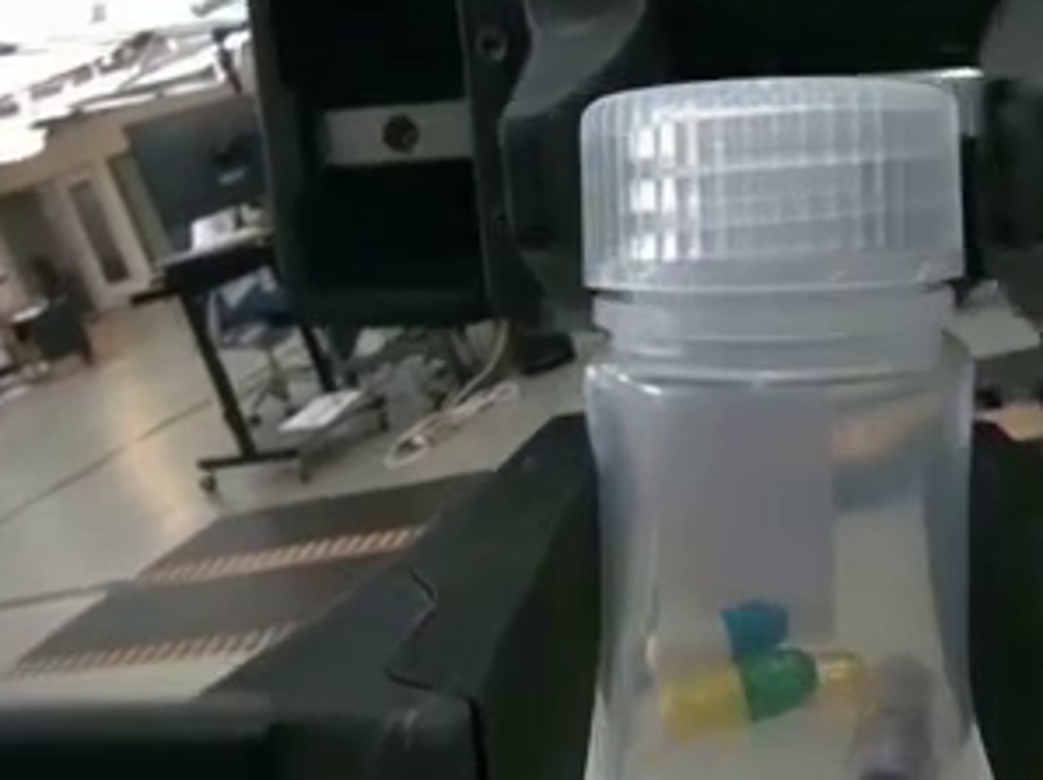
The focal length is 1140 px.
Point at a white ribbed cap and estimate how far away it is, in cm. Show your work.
Pixel: (768, 180)
Endpoints: (582, 185), (960, 185)
Apparent size = 960 - 582 = 378 px
Physical size ≈ 3.1 cm
Depth = focal length · physical size / apparent size = 1140 · 3.1 / 378 = 9.3 cm
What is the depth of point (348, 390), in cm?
459.0
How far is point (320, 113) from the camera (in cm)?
17.7
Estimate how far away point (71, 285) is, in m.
5.257
